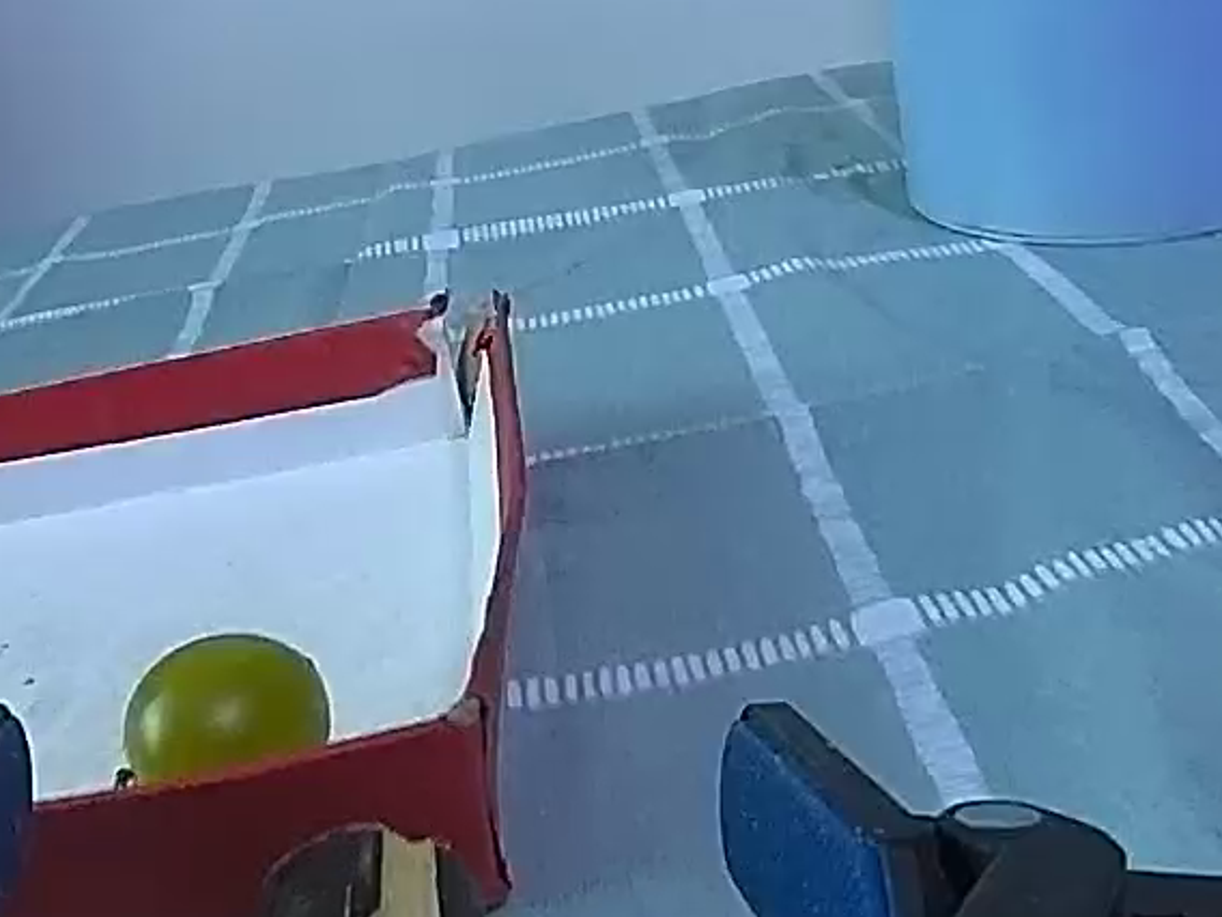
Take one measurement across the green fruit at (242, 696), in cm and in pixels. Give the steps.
Physical size ≈ 3.3 cm
Edge pixels: (125, 727), (319, 677)
Apparent size = √((319 - 125)² + (727 - 677)²) = 200 px
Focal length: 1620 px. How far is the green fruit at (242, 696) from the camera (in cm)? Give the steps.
Depth = focal length · physical size / apparent size = 1620 · 3.3 / 200 = 26.7 cm
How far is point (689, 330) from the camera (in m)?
0.458
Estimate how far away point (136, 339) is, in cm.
56.7
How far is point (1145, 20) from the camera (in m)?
0.430
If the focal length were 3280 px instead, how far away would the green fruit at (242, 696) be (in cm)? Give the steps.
Depth = focal length · physical size / apparent size = 3280 · 3.3 / 200 = 54.1 cm
